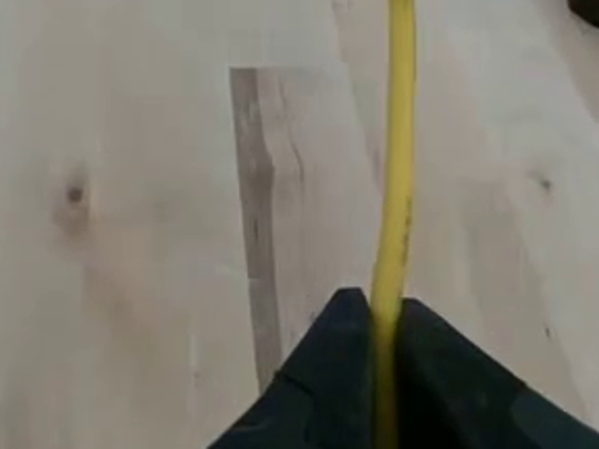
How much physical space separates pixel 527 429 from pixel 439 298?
13.6 centimetres

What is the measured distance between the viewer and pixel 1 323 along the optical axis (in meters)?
0.18

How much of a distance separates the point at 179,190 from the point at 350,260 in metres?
0.06

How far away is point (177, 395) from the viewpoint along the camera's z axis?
0.18 m

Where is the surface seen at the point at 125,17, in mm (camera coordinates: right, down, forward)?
(-66, -79, 256)

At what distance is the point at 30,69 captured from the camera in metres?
0.24

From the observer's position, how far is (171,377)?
17.9cm

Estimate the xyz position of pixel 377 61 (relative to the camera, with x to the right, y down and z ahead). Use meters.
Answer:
(0.030, -0.062, 0.253)

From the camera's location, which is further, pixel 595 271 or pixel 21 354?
pixel 595 271

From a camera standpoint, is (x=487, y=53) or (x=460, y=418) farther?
(x=487, y=53)

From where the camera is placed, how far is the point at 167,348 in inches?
7.23

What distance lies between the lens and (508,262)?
207 millimetres

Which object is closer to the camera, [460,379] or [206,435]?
[460,379]

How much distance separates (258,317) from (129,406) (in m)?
0.04

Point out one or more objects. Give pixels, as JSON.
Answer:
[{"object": "yellow cord", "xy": [392, 142]}]

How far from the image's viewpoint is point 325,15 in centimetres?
26.6

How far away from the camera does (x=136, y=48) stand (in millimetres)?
247

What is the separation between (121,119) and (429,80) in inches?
4.43
